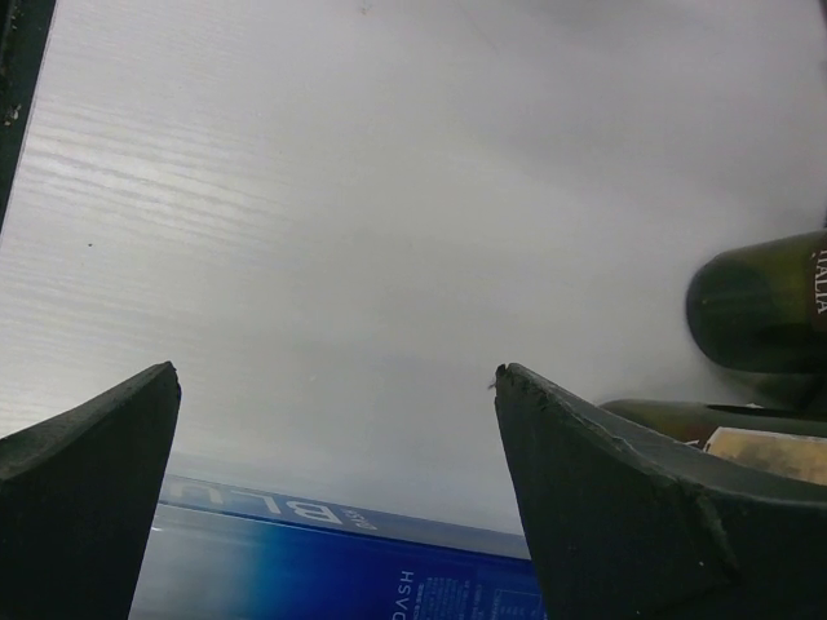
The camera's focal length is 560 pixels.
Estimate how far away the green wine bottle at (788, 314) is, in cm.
29.5
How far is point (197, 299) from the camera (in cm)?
25.8
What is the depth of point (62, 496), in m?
0.087
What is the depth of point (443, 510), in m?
0.281
